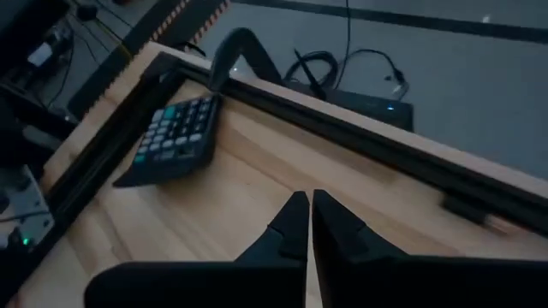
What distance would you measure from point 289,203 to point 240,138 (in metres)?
0.263

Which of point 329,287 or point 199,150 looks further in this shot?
point 199,150

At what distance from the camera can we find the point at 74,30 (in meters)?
3.101

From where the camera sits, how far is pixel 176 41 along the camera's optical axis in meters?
2.239

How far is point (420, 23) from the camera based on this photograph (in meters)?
1.358

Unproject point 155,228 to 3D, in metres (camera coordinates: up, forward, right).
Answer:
(-0.089, 0.339, -0.148)

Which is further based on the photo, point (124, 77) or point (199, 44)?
point (199, 44)

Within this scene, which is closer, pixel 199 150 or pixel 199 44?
pixel 199 150

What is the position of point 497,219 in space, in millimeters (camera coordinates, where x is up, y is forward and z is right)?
(-48, 208, 166)

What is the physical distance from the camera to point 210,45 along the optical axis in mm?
2026

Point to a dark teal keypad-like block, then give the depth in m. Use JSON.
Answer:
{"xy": [174, 136], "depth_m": 0.359}

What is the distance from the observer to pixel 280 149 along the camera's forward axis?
31.6 cm

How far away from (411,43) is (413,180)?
4.357ft

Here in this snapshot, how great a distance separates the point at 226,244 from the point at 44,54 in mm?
3599

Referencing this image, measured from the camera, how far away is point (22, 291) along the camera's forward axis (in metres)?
0.384

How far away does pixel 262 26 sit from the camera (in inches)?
73.64

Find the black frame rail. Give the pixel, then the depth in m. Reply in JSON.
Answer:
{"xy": [359, 131], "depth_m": 0.265}

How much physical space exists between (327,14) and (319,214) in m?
1.831

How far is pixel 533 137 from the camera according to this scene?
37.64 inches
